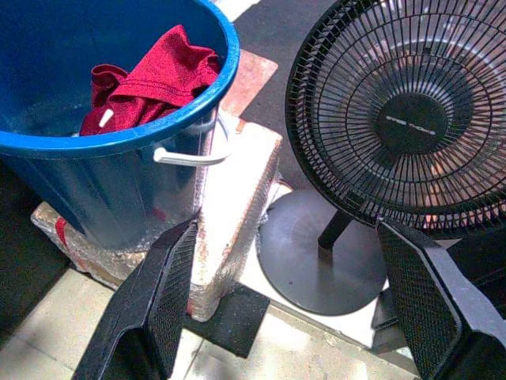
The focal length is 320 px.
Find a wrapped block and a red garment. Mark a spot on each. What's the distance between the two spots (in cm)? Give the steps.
Wrapped block: at (233, 206), depth ≈ 59.5 cm
Red garment: at (151, 79), depth ≈ 37.7 cm
Offset across the image ≈ 18.1 cm
Depth offset = 59.5 − 37.7 = 21.8 cm
Straight-line distance = √(offset across the image² + depth offset²) = √(18.1² + 21.8²) = 28.3 cm
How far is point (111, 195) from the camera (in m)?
0.351
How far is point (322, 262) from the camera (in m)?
0.782
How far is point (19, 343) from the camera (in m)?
0.666
